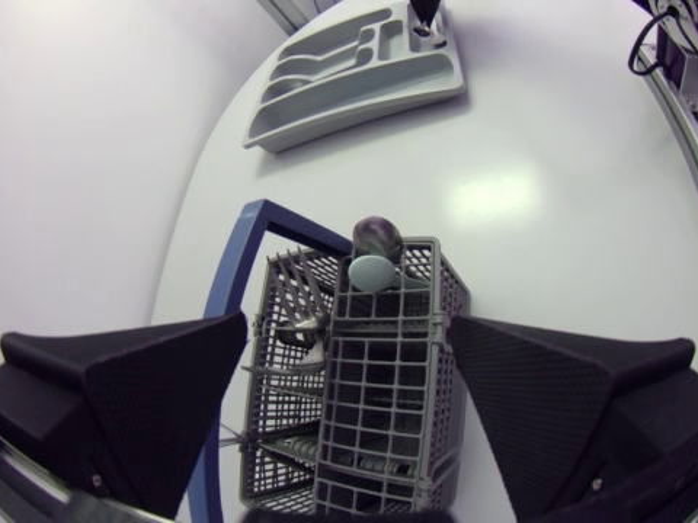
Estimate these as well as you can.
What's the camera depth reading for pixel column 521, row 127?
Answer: 31.8 cm
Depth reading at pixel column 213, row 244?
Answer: 54.7 cm
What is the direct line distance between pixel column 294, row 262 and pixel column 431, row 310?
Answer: 12.1 cm
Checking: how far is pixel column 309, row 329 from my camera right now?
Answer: 20.4 cm
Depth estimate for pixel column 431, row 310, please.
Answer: 19.0 cm
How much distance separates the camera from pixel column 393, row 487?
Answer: 17.1 cm
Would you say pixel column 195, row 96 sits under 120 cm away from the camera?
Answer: yes
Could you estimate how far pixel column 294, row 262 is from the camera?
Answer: 26.3 cm
